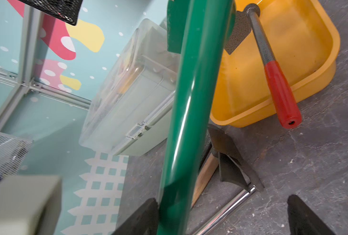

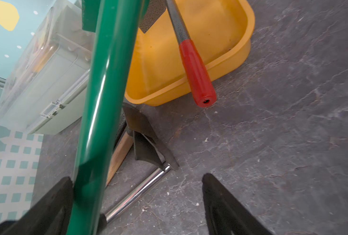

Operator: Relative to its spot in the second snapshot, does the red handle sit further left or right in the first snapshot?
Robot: right
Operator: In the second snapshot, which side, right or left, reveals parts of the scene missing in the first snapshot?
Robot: right
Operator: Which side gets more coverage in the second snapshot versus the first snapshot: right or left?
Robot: right
